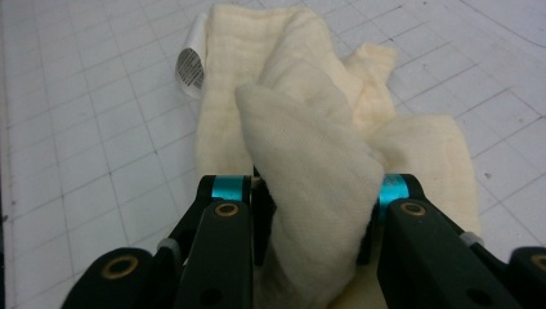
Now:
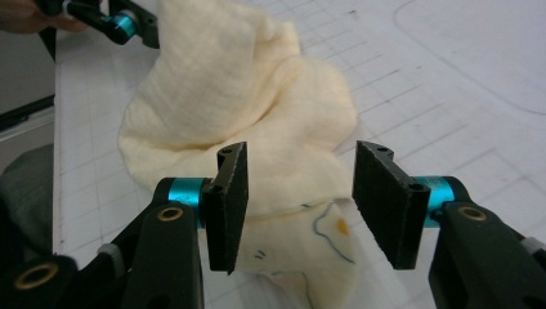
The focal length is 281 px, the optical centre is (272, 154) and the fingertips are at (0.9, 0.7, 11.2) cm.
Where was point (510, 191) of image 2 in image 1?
[527, 132]
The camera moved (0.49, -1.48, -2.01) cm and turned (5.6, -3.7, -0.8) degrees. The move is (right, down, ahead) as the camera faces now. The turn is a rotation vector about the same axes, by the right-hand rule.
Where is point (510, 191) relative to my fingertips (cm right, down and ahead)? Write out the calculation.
Same point in image 1: (527, 132)
Lens distortion: small
Corrected for the turn = (527, 132) rotated by (-5.6, 3.7, 0.8) degrees = (562, 163)
Parallax in x = 562 - 510 = 52 px
Pixels from centre = 562 - 272 = 290 px
Depth = (focal length × move right - pixels from centre × move ahead) / parallax = (281 × 0.49 - 290 × (-2.01)) / 52 = (137.69 - (-582.9)) / 52 = 720.59 / 52 = 13.9 cm
Right of the camera = (x - centre x) × depth / focal length = (510 - 272) × 13.9 / 281 = 11.8 cm
Down from the camera = (y - centre y) × depth / focal length = (191 - 154) × 13.9 / 281 = 1.8 cm
From the fingertips = (right, down, depth) - fingertips = (11.8, 1.8, 13.9) - (0.9, 0.7, 11.2) = (10.9, 1.1, 2.7) cm
Would the fingertips close on that exact spot? no
